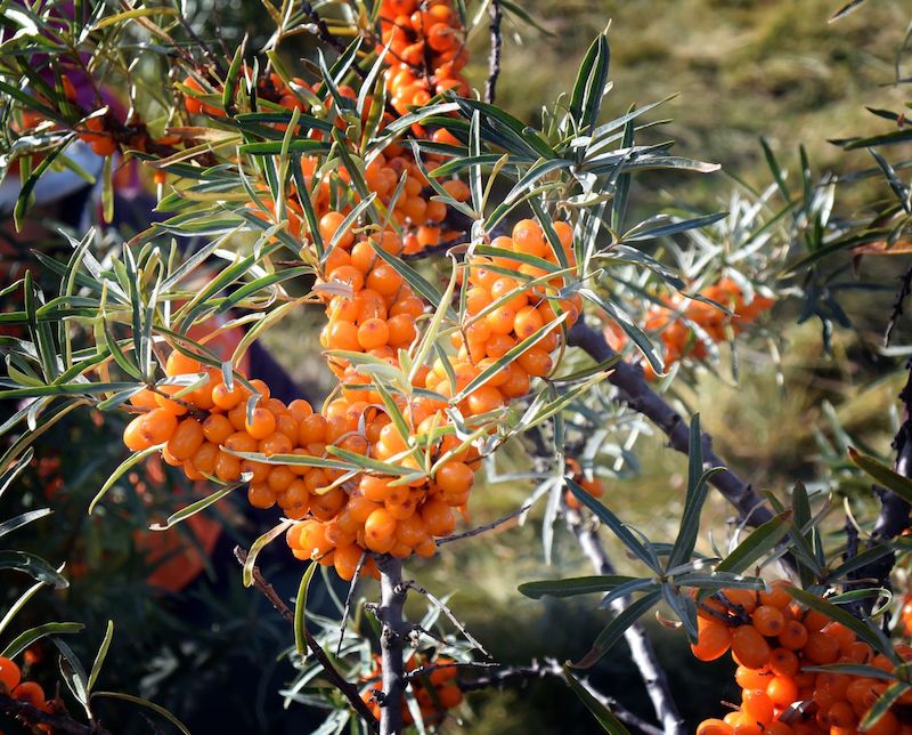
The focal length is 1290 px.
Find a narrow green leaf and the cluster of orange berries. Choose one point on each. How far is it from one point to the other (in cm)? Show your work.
Narrow green leaf: pixel (573, 586), depth ≈ 31.9 cm
Cluster of orange berries: pixel (510, 315), depth ≈ 31.9 cm
Difference in the image plane ≈ 6.9 cm
Depth difference = 31.9 - 31.9 = 0.0 cm
Straight-line distance = sqrt(difference in the image plane^2 + depth difference^2) = sqrt(6.9^2 + 0.0^2) = 6.9 cm
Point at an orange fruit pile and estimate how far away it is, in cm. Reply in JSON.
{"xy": [699, 316], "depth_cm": 51.5}
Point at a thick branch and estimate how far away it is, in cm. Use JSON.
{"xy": [669, 421], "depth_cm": 41.2}
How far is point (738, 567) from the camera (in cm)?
31.3
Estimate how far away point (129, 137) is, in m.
0.402
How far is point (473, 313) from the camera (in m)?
0.325
